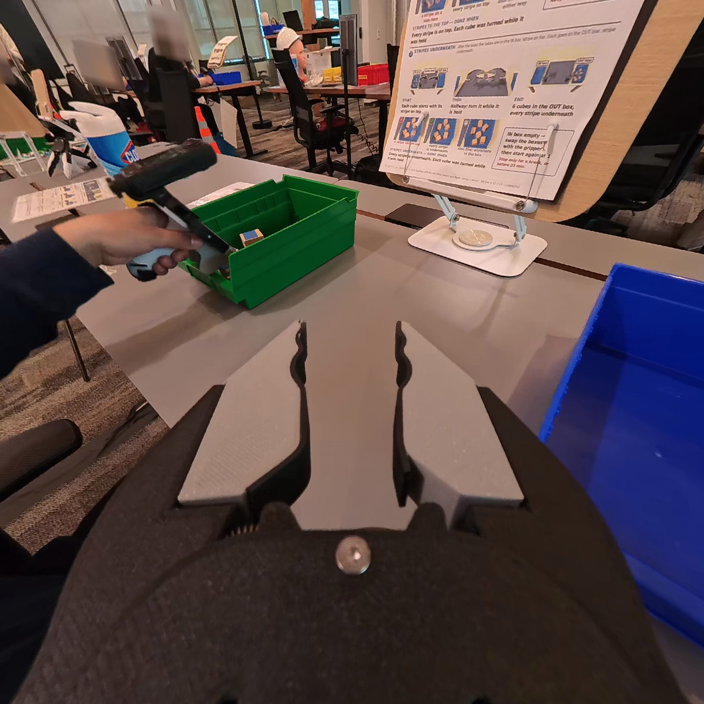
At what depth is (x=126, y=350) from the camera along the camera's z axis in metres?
0.43

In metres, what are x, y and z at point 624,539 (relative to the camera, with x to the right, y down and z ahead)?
(0.220, 0.151, 0.238)

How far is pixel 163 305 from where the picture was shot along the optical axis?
1.667 ft

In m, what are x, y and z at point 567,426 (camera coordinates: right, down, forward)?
(0.223, 0.078, 0.306)

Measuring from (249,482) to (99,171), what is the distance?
1649 mm

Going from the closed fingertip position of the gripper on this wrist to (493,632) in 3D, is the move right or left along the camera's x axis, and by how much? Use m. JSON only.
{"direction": "right", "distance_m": 0.020}

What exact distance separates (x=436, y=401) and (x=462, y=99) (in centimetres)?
50.8

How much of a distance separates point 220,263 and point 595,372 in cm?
53.4

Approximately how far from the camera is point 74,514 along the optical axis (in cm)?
100.9

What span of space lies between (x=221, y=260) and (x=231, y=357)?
0.536 ft

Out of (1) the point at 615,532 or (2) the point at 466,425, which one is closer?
(2) the point at 466,425

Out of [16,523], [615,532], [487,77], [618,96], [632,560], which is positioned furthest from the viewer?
[16,523]

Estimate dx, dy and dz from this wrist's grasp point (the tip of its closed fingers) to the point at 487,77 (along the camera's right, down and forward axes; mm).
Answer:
(177, -343, 233)

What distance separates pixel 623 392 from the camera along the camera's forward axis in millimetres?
330

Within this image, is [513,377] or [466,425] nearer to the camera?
[466,425]

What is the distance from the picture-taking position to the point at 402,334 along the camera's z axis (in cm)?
12.2

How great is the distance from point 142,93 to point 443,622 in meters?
4.88

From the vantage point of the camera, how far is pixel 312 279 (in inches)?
20.93

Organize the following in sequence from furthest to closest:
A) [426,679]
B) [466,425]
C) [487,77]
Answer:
[487,77], [466,425], [426,679]

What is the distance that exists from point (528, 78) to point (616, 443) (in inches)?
16.91

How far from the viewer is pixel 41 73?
1650mm

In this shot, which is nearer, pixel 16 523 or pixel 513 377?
pixel 513 377

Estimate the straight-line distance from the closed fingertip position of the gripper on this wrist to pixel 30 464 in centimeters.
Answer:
52.0

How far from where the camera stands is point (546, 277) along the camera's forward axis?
1.606 ft

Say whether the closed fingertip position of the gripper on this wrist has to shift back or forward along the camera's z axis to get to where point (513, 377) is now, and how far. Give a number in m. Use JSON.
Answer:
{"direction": "forward", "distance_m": 0.204}

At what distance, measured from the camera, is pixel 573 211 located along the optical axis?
373 mm

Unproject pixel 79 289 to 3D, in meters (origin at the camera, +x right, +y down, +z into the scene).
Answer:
(-0.321, -0.073, 0.349)
